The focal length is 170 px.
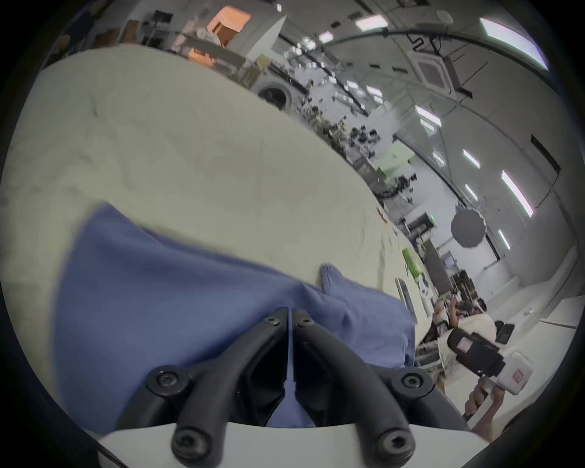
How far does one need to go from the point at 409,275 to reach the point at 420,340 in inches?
12.82

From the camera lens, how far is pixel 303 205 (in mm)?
310

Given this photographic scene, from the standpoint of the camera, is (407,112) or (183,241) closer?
(183,241)

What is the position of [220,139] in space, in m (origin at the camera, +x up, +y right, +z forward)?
(0.160, -0.123, 0.246)

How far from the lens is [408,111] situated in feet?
16.54

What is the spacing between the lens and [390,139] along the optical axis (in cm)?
609.0

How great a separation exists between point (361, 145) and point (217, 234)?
5.48 m

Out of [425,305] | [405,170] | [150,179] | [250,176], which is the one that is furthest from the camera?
[405,170]

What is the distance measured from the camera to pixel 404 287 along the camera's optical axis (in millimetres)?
473

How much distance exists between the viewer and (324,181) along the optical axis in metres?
0.48

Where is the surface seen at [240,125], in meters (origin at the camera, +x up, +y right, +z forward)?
(0.248, -0.120, 0.332)

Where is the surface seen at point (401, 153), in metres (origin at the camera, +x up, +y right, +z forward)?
(2.655, 3.549, 4.520)

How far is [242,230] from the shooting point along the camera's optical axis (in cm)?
18.2

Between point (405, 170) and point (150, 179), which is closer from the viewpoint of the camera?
point (150, 179)

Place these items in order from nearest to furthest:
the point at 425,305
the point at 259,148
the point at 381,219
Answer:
1. the point at 259,148
2. the point at 425,305
3. the point at 381,219

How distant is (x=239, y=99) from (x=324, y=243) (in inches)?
22.45

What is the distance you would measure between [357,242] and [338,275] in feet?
0.62

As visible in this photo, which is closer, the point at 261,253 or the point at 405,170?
the point at 261,253

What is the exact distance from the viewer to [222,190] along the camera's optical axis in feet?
0.63

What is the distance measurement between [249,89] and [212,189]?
6.850 feet

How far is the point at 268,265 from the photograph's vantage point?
0.18m

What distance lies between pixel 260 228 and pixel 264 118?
48.2 cm

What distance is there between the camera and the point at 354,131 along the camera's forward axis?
5.25 meters
